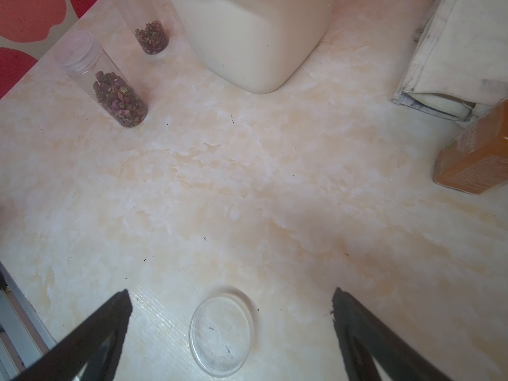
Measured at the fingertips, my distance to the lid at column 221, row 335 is 161mm.
